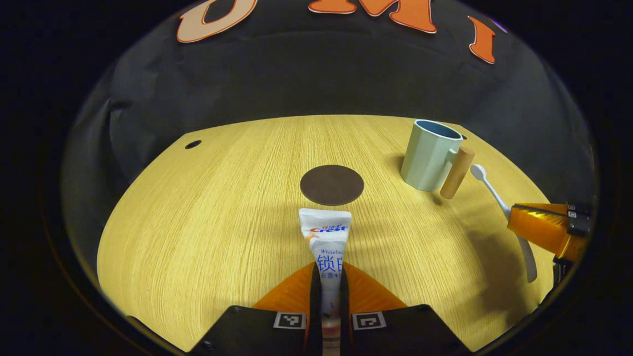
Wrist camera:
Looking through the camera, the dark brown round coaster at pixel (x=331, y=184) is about 9.3 inches away.
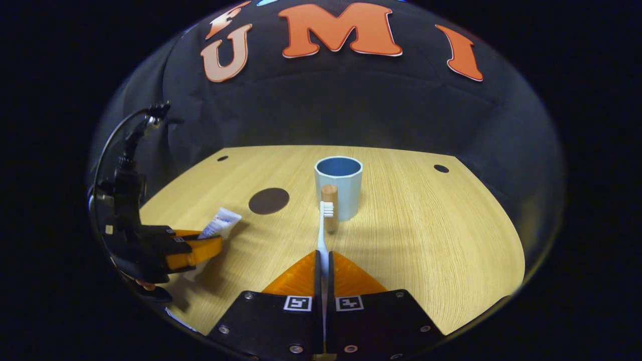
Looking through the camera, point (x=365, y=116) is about 17.6 inches away.
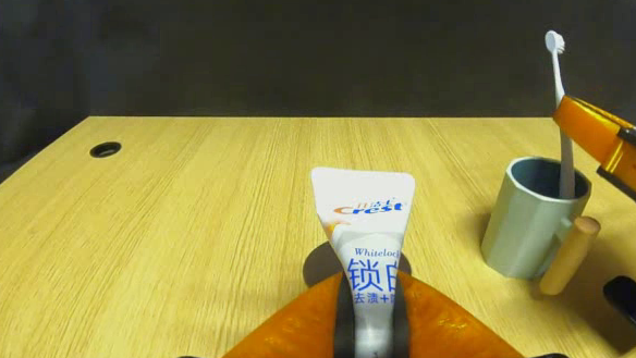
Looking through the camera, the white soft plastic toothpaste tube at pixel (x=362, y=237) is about 5.7 inches away.
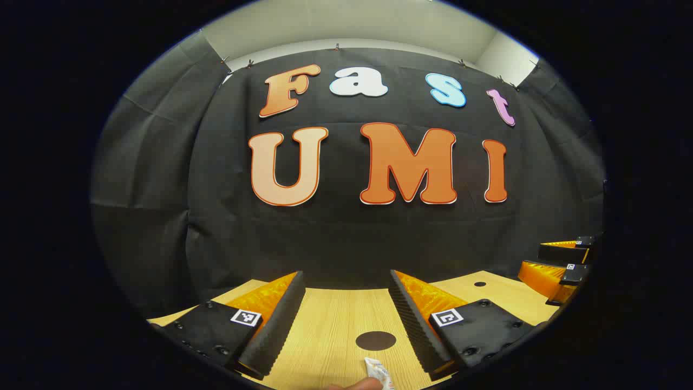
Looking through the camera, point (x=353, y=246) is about 23.2 inches away.
